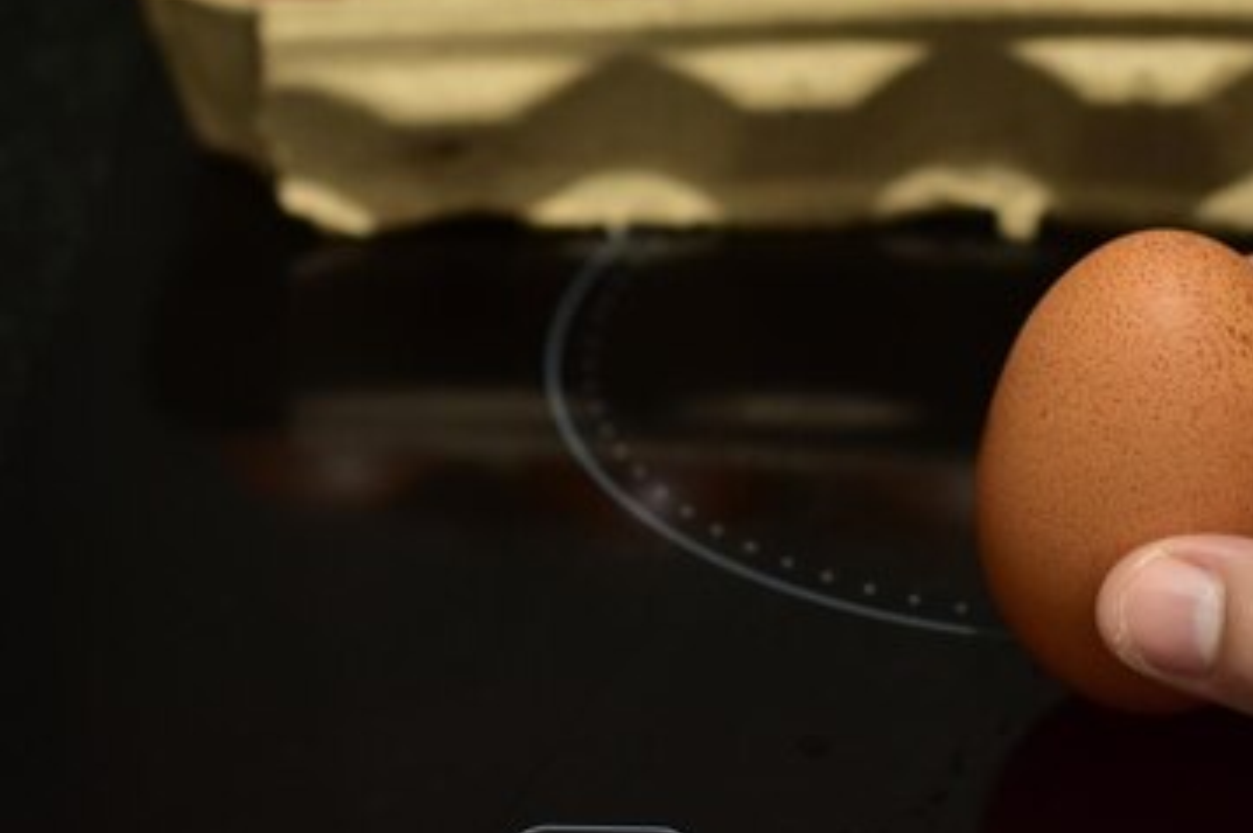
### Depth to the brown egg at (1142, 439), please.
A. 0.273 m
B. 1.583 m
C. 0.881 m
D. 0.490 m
D. 0.490 m

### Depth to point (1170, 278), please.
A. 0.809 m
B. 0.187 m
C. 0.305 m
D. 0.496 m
D. 0.496 m

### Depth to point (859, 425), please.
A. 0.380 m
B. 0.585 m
B. 0.585 m

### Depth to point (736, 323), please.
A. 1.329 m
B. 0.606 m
B. 0.606 m

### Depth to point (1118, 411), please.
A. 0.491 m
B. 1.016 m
A. 0.491 m

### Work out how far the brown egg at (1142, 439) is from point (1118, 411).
0.004 m

